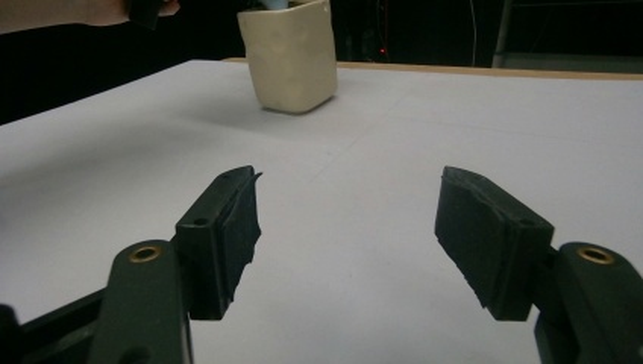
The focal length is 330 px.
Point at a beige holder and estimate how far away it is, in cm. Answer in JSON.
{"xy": [287, 35], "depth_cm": 31.8}
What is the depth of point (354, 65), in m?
0.569
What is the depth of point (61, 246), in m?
0.226
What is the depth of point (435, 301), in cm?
15.8
